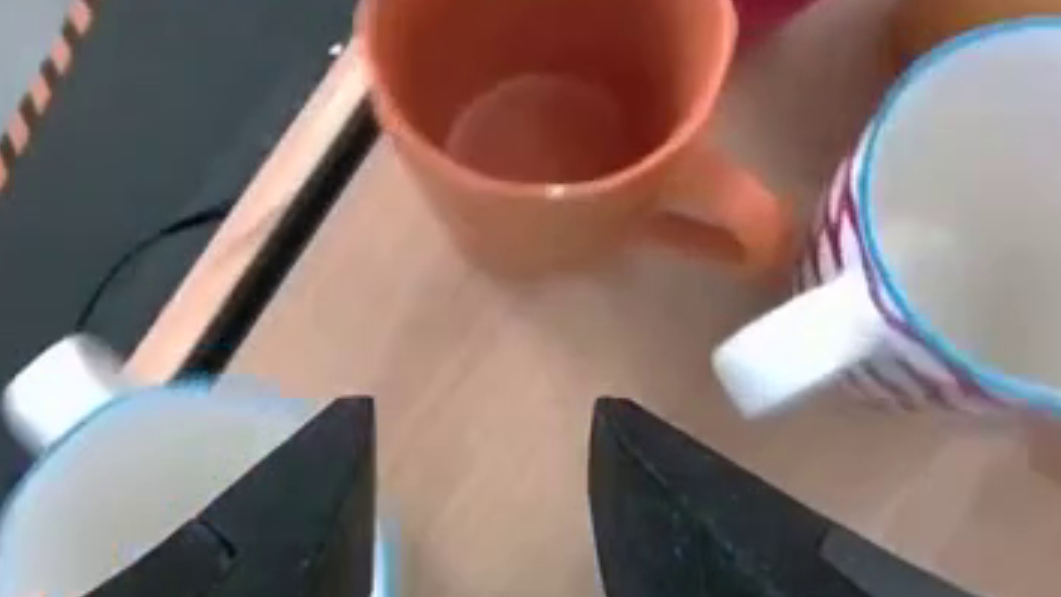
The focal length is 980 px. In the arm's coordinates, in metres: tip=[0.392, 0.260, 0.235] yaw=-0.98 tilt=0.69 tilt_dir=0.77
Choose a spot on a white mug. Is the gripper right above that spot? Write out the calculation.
White mug: pixel (1053, 269)
Going straight down, the gripper lands at: (541, 546)
Offset right in the image ≈ 0.105 m
Offset up in the image ≈ 0.045 m
Image right, in the arm's axes = (cos(yaw), sin(yaw)) = (cos(-0.98), sin(-0.98)) = (0.557, -0.830)
Image up, in the arm's axes = (-sin(yaw), cos(yaw)) = (0.830, 0.557)
Move = offset right × image right + offset up × image up = 0.105 × (0.557, -0.830) + 0.045 × (0.830, 0.557) = (0.096, -0.062) m
Target = tip + move = (0.392, 0.260) + (0.096, -0.062) = (0.488, 0.198) m
Distance to move = √(0.096² + (-0.062)²) = 0.114 m
Lined up (within 0.02 m)? 0.114 ≥ 0.02, so no
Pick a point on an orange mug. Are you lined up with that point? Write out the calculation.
Orange mug: pixel (544, 7)
Going straight down, the gripper lands at: (541, 546)
Offset right in the image ≈ 0.009 m
Offset up in the image ≈ 0.142 m
Image right, in the arm's axes = (cos(yaw), sin(yaw)) = (cos(-0.98), sin(-0.98)) = (0.557, -0.830)
Image up, in the arm's axes = (-sin(yaw), cos(yaw)) = (0.830, 0.557)
Move = offset right × image right + offset up × image up = 0.009 × (0.557, -0.830) + 0.142 × (0.830, 0.557) = (0.123, 0.072) m
Target = tip + move = (0.392, 0.260) + (0.123, 0.072) = (0.515, 0.332) m
Distance to move = √(0.123² + 0.072²) = 0.143 m
Lined up (within 0.02 m)? 0.143 ≥ 0.02, so no
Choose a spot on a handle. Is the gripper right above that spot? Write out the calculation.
Handle: pixel (812, 339)
Going straight down, the gripper lands at: (541, 546)
Offset right in the image ≈ 0.060 m
Offset up in the image ≈ 0.036 m
Image right, in the arm's axes = (cos(yaw), sin(yaw)) = (cos(-0.98), sin(-0.98)) = (0.557, -0.830)
Image up, in the arm's axes = (-sin(yaw), cos(yaw)) = (0.830, 0.557)
Move = offset right × image right + offset up × image up = 0.060 × (0.557, -0.830) + 0.036 × (0.830, 0.557) = (0.063, -0.030) m
Target = tip + move = (0.392, 0.260) + (0.063, -0.030) = (0.455, 0.230) m
Distance to move = √(0.063² + (-0.030)²) = 0.070 m
Lined up (within 0.02 m)? 0.070 ≥ 0.02, so no
